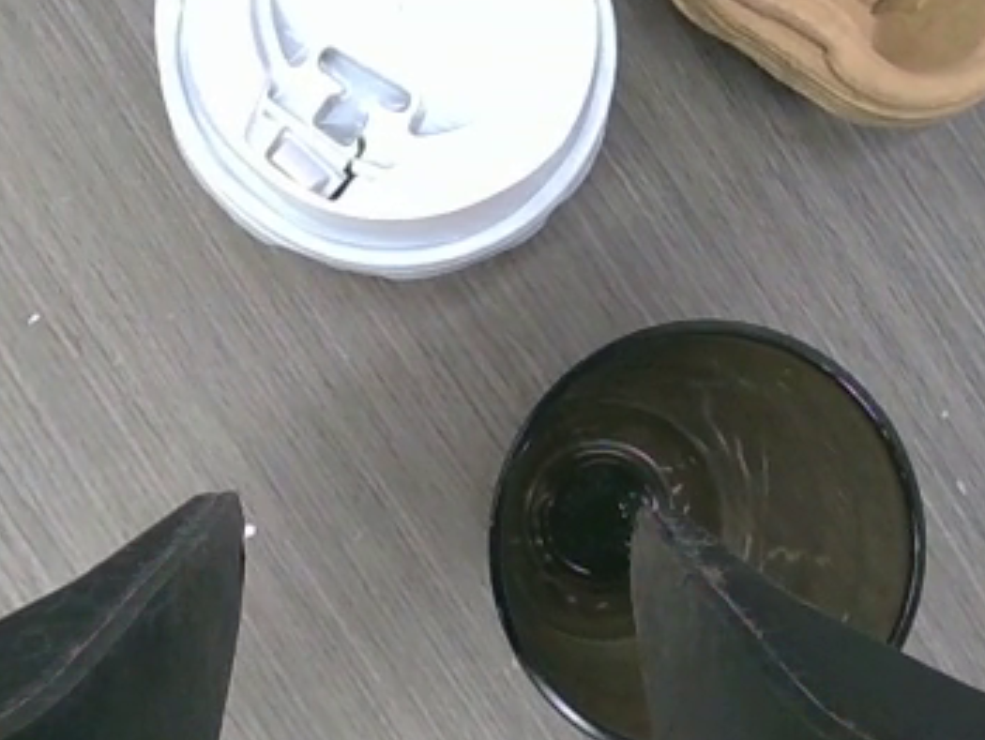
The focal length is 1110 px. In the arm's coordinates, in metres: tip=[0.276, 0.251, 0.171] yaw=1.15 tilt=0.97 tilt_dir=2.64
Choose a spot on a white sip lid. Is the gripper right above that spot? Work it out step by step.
White sip lid: pixel (386, 23)
Going straight down, the gripper lands at: (376, 523)
Gap right in the picture ≈ -0.004 m
Gap up in the picture ≈ 0.096 m
Picture right, in the arm's axes = (cos(yaw), sin(yaw)) = (cos(1.15), sin(1.15)) = (0.408, 0.913)
Picture up, in the arm's axes = (-sin(yaw), cos(yaw)) = (-0.913, 0.408)
Move = gap right × picture right + gap up × picture up = -0.004 × (0.408, 0.913) + 0.096 × (-0.913, 0.408) = (-0.089, 0.036) m
Goal = tip + move = (0.276, 0.251) + (-0.089, 0.036) = (0.187, 0.287) m
Length of the move = √((-0.089)² + 0.036²) = 0.096 m
Lined up (within 0.02 m)? 0.096 ≥ 0.02, so no
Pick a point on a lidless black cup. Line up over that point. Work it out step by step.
Lidless black cup: pixel (713, 420)
Going straight down, the gripper lands at: (376, 523)
Gap right in the picture ≈ 0.080 m
Gap up in the picture ≈ 0.026 m
Picture right, in the arm's axes = (cos(yaw), sin(yaw)) = (cos(1.15), sin(1.15)) = (0.408, 0.913)
Picture up, in the arm's axes = (-sin(yaw), cos(yaw)) = (-0.913, 0.408)
Move = gap right × picture right + gap up × picture up = 0.080 × (0.408, 0.913) + 0.026 × (-0.913, 0.408) = (0.009, 0.084) m
Goal = tip + move = (0.276, 0.251) + (0.009, 0.084) = (0.285, 0.335) m
Length of the move = √(0.009² + 0.084²) = 0.084 m
Lined up already (within 0.02 m)? 0.084 ≥ 0.02, so no
